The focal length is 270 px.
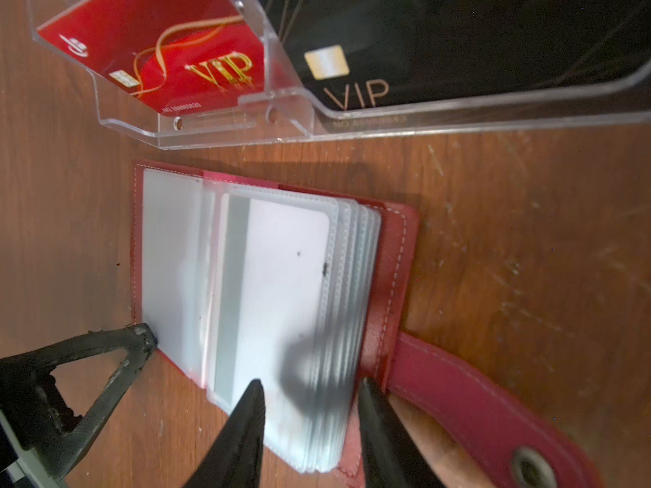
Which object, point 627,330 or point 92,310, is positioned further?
point 92,310

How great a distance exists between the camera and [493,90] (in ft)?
0.245

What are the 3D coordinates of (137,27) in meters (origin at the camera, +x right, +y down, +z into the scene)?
(-0.063, -0.069, 0.088)

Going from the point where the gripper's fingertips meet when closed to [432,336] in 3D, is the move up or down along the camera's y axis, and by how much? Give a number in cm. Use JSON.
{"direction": "up", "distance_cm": 1.9}

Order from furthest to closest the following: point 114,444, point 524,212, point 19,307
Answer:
point 19,307, point 114,444, point 524,212

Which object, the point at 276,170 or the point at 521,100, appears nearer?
the point at 521,100

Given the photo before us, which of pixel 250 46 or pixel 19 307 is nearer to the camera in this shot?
pixel 250 46

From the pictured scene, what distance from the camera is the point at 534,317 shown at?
0.084m

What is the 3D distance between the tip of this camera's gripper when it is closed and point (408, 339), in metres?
0.039

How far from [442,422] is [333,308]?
1.98 inches

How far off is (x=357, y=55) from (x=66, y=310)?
294 millimetres

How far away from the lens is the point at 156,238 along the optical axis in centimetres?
14.7

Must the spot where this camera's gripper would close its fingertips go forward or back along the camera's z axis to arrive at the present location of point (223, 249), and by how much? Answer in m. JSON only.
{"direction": "forward", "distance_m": 0.022}

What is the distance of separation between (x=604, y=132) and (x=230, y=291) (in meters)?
0.130

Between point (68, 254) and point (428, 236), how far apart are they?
0.275 m

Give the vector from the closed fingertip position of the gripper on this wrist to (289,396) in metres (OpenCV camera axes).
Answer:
(-0.008, 0.005, 0.008)

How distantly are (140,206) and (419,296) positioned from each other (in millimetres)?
158

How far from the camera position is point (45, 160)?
0.222 meters

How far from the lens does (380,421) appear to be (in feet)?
0.245

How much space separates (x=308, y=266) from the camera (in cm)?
9.4

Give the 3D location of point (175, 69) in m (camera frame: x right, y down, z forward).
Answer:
(-0.060, -0.065, 0.105)

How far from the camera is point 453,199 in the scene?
90mm

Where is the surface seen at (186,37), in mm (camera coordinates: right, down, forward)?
(-47, -65, 88)

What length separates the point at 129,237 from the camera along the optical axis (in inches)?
6.86

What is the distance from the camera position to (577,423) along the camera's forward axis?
0.082m

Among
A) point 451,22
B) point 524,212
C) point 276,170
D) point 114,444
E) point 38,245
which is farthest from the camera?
point 38,245

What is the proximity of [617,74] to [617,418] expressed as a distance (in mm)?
81
